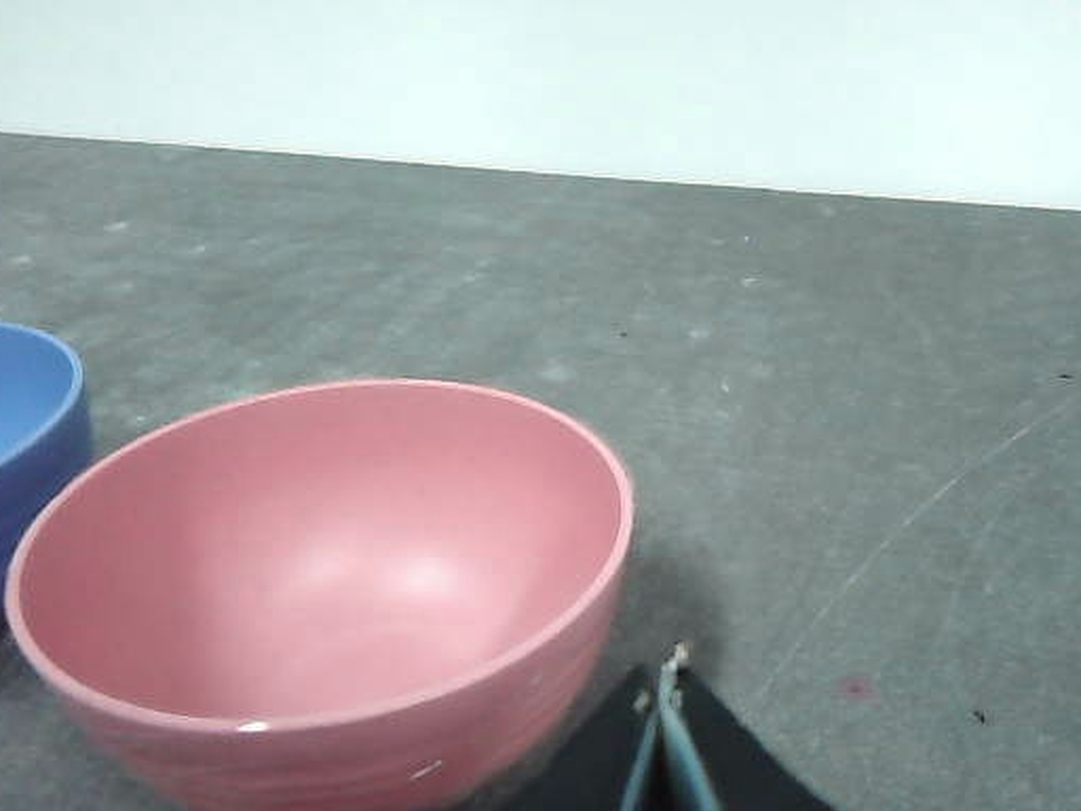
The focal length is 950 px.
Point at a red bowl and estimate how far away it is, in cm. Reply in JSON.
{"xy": [326, 588], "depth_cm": 30.5}
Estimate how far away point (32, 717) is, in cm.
28.4
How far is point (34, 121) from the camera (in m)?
0.831
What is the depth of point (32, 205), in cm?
66.9
